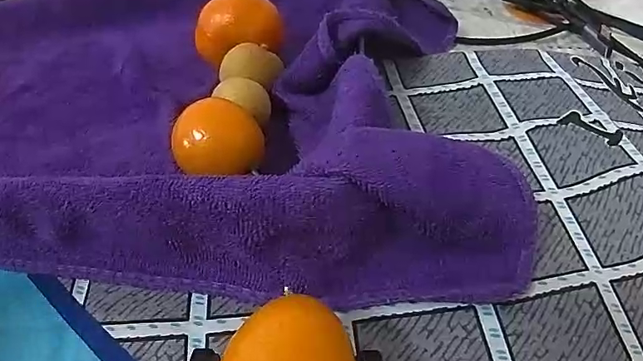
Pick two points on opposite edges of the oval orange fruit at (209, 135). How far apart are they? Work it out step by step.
Actual span ≈ 3.2 cm
Edge pixels: (171, 135), (263, 135)
Apparent span = 263 − 171 = 92 px
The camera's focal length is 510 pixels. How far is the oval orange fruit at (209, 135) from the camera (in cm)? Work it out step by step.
Distance from the camera = focal length × actual span ÷ apparent span = 510 × 3.2 ÷ 92 = 17.7 cm
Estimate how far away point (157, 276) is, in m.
0.156
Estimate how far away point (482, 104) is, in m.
0.213
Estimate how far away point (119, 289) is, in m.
0.161
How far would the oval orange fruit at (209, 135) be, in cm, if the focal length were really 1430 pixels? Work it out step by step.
Distance from the camera = focal length × actual span ÷ apparent span = 1430 × 3.2 ÷ 92 = 49.7 cm
